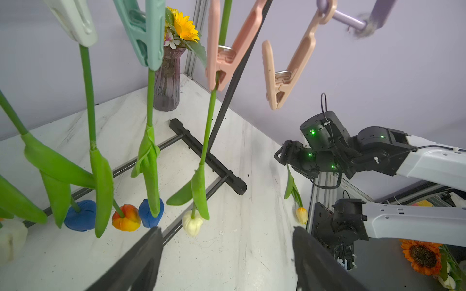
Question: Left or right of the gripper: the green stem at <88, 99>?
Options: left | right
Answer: left

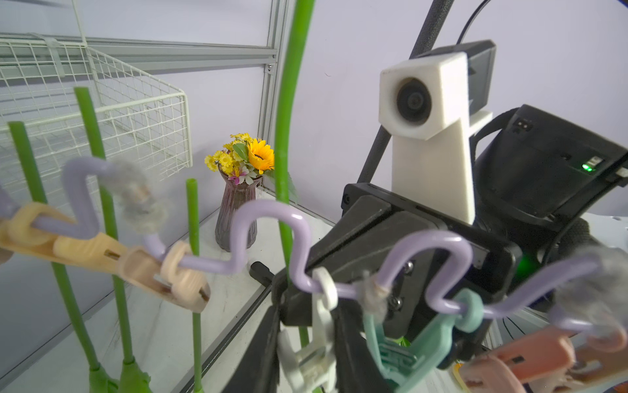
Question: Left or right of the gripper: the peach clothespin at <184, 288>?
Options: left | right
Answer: left

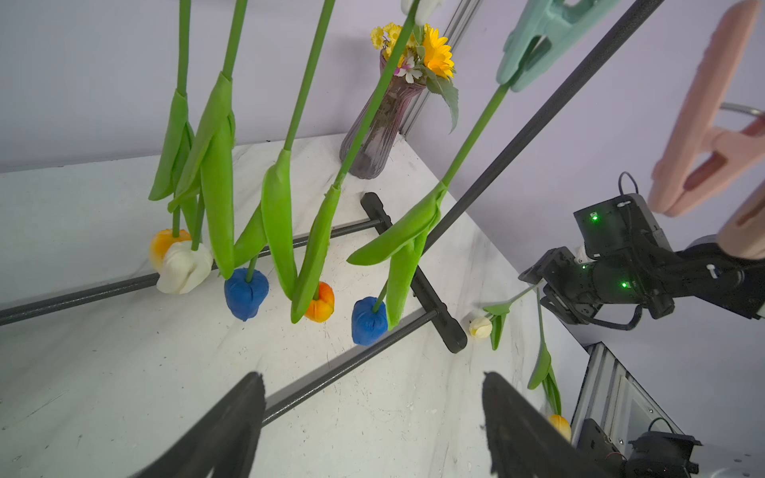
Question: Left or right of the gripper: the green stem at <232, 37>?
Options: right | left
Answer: left

